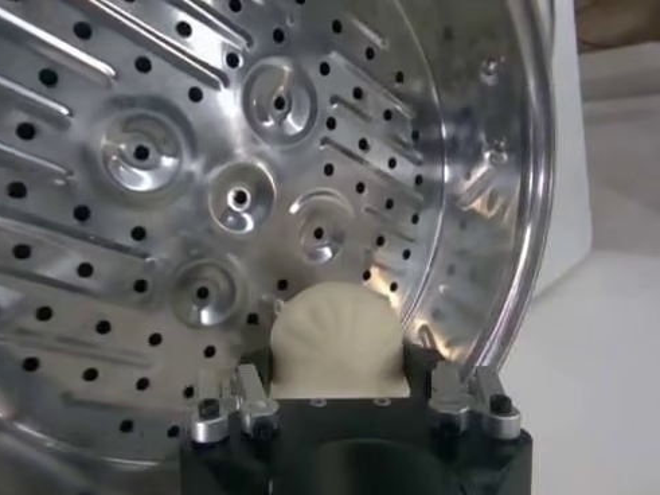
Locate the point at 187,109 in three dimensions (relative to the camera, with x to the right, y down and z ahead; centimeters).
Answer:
(-6.5, -6.3, 20.1)

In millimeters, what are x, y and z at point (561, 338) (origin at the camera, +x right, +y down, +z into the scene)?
(290, 114, 558)

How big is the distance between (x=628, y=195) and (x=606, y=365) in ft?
1.508

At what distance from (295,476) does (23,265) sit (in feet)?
0.459

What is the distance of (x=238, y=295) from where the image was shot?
0.756 feet

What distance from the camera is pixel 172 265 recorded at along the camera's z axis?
0.691 ft

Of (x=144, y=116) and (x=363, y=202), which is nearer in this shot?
(x=144, y=116)

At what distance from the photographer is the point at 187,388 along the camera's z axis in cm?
22.7

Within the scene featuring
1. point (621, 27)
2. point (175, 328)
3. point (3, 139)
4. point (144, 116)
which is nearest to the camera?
point (3, 139)

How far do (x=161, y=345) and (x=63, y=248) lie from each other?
0.209 feet

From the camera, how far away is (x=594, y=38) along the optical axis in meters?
1.253

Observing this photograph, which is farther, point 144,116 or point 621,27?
point 621,27

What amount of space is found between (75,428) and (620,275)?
68.7 cm

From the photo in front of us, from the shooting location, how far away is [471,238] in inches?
10.91

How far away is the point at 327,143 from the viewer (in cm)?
24.4

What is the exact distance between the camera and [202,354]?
0.225 m

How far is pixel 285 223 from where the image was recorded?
238 mm

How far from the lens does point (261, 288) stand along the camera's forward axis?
23.7 centimetres

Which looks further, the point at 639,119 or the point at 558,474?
the point at 639,119

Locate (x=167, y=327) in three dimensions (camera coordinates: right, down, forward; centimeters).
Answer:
(-8.0, 3.9, 21.4)

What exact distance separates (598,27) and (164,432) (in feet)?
4.932

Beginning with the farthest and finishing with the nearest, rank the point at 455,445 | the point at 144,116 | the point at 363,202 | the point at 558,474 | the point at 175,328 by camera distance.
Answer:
the point at 558,474 > the point at 363,202 > the point at 175,328 > the point at 144,116 > the point at 455,445

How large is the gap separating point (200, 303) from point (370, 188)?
0.116 meters
